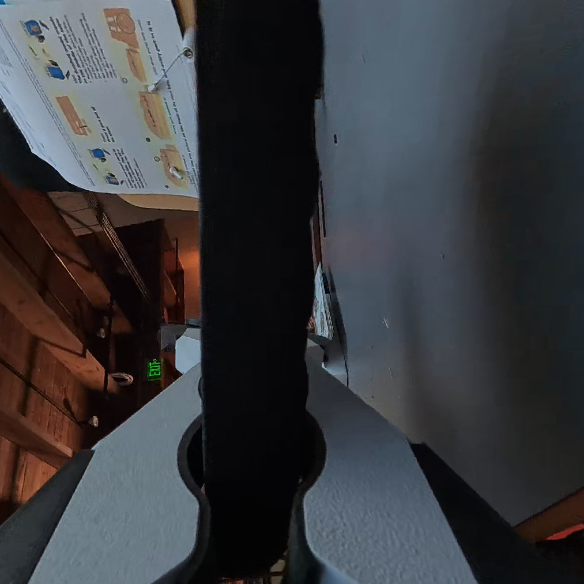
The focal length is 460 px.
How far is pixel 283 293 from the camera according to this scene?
8.2 cm

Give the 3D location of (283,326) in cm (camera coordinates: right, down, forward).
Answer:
(-0.2, 0.7, 8.3)

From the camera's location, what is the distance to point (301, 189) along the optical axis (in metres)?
0.082

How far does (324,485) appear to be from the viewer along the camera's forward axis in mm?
80

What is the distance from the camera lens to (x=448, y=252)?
0.722ft

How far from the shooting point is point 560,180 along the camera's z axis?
13.3 cm

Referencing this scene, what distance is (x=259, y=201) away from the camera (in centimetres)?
8.1

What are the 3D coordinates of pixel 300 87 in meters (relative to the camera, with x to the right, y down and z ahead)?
(0.001, -0.030, 0.082)

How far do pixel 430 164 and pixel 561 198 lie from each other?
4.09 inches

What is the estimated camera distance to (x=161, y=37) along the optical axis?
61.4cm

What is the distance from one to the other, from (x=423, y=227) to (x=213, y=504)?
0.648 feet

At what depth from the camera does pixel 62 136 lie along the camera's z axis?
76.0 cm

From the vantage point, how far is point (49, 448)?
3.936 m

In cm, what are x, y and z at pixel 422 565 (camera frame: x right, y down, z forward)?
(2.0, 4.2, 6.5)
